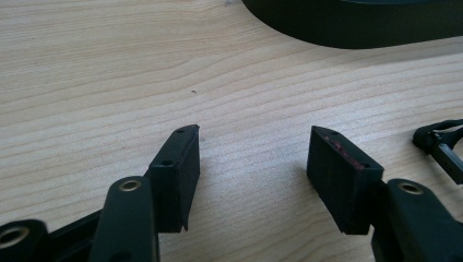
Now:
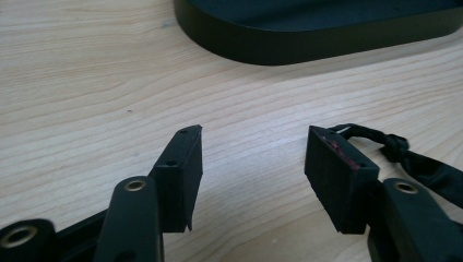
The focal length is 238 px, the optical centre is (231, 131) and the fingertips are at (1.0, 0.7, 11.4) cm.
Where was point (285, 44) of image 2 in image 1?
[376, 21]
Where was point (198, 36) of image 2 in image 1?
[267, 14]
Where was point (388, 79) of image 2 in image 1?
out of view
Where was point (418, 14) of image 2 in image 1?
out of view
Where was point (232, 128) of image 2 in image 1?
[310, 116]
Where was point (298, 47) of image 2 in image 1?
[391, 26]
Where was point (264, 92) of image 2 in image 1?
[346, 78]
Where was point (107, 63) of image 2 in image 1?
[169, 41]
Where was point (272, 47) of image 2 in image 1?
[359, 25]
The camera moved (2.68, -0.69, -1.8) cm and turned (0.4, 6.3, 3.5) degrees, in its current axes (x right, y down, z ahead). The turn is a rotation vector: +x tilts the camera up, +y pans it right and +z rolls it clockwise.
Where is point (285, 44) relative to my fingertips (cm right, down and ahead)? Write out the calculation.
In image 1: (376, 21)
Lens distortion: small
Without the rotation = (376, 21) rotated by (-0.4, -6.3, -3.5) degrees = (336, 22)
Parallax in x = 336 - 285 = 51 px
Pixels from centre = 336 - 231 = 105 px
Depth = (focal length × move right - pixels from centre × move ahead) / parallax = (238 × 2.68 - 105 × (-1.8)) / 51 = (637.84 - (-189)) / 51 = 826.84 / 51 = 16.2 cm
Right of the camera = (x - centre x) × depth / focal length = (285 - 231) × 16.2 / 238 = 3.7 cm
Down from the camera = (y - centre y) × depth / focal length = (44 - 131) × 16.2 / 238 = -5.9 cm
Offset = (right, down, depth) - fingertips = (3.7, -5.9, 16.2) - (1.0, 0.7, 11.4) = (2.7, -6.6, 4.8) cm
Is that point where the fingertips would close? no
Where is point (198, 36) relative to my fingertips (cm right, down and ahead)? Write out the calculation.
In image 1: (267, 14)
Lens distortion: small
Without the rotation = (267, 14) rotated by (-0.4, -6.3, -3.5) degrees = (233, 16)
Parallax in x = 233 - 198 = 35 px
Pixels from centre = 233 - 231 = 2 px
Depth = (focal length × move right - pixels from centre × move ahead) / parallax = (238 × 2.68 - 2 × (-1.8)) / 35 = (637.84 - (-3.6)) / 35 = 641.44 / 35 = 18.3 cm
Right of the camera = (x - centre x) × depth / focal length = (198 - 231) × 18.3 / 238 = -2.5 cm
Down from the camera = (y - centre y) × depth / focal length = (36 - 131) × 18.3 / 238 = -7.3 cm
Offset = (right, down, depth) - fingertips = (-2.5, -7.3, 18.3) - (1.0, 0.7, 11.4) = (-3.5, -8.0, 6.9) cm
Is that point where the fingertips would close? no
